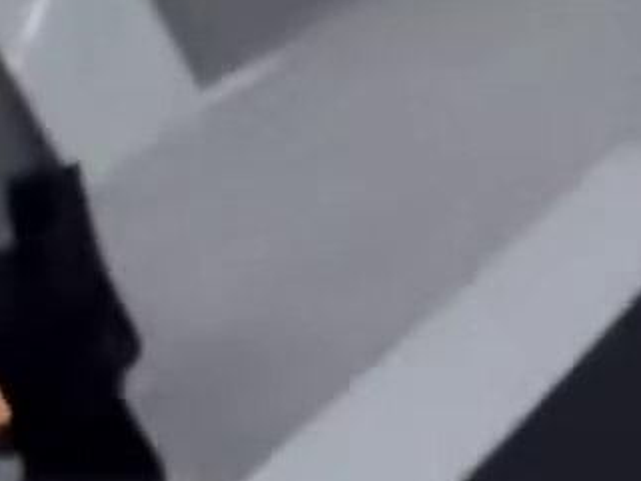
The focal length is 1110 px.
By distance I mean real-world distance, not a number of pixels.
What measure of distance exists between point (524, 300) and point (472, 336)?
73 millimetres

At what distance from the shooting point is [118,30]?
426.1 cm

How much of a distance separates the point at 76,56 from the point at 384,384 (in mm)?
3361

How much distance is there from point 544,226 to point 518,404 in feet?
1.283

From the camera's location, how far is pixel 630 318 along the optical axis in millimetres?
1017

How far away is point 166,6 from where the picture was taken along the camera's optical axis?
4344 millimetres

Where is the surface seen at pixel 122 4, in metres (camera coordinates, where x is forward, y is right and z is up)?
(4.263, -0.796, 0.951)

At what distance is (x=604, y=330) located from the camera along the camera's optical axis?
1020 mm

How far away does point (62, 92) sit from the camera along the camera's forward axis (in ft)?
13.714

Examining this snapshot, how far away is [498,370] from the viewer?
1045 mm

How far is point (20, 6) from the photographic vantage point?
4097mm

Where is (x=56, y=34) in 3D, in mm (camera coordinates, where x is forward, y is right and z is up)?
(4160, -1041, 818)

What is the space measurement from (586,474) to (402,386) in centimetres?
30.4

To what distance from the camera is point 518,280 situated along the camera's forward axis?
1.209 meters

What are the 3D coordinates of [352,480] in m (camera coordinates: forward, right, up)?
(0.973, 0.028, -0.215)

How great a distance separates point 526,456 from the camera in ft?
2.893
